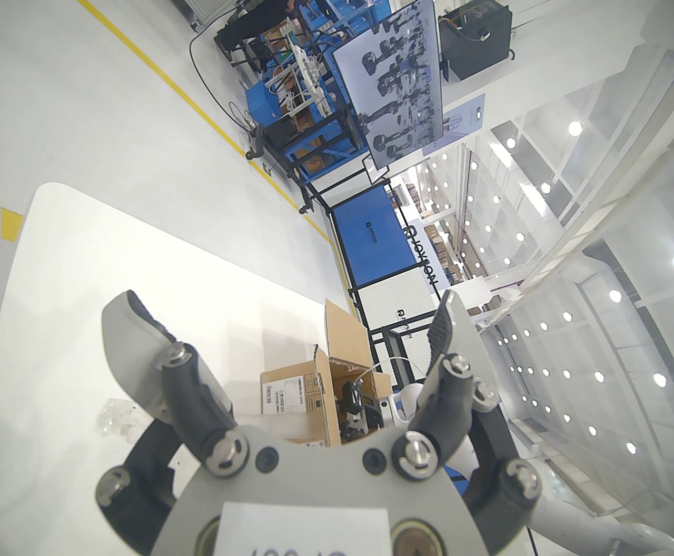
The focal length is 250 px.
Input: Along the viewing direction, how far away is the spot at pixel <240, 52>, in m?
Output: Approximately 3.137 m.
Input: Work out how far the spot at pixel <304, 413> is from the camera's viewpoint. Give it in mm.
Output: Approximately 441 mm.
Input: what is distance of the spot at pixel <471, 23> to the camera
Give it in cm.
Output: Approximately 256.2 cm.
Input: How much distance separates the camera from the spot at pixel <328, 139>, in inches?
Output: Approximately 116.2 in.
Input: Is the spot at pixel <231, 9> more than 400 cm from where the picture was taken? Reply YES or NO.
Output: NO.
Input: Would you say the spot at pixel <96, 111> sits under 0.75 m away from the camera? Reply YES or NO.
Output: NO.
